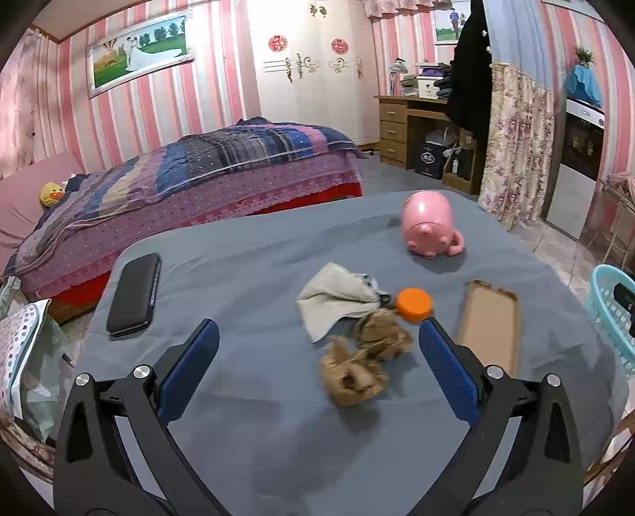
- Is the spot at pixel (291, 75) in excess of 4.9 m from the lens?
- No.
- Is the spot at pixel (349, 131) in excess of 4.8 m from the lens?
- No.
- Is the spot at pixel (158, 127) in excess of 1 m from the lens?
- Yes.
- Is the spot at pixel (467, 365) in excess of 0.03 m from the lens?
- Yes.
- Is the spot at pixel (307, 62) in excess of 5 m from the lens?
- No.
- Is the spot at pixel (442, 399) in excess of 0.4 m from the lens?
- No.
